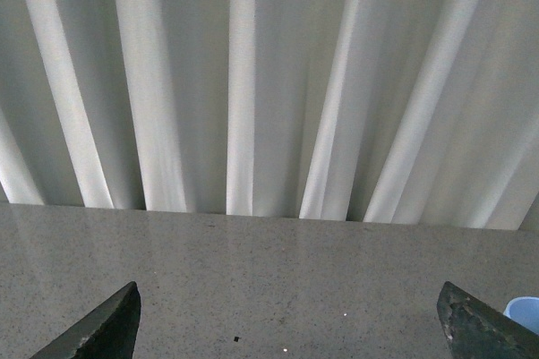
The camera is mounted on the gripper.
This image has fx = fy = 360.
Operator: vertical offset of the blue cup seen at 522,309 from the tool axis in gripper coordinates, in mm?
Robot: 184 millimeters down.
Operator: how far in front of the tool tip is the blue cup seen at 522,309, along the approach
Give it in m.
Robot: 0.183 meters.
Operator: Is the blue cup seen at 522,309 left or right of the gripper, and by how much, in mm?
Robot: 261 millimeters to the right.
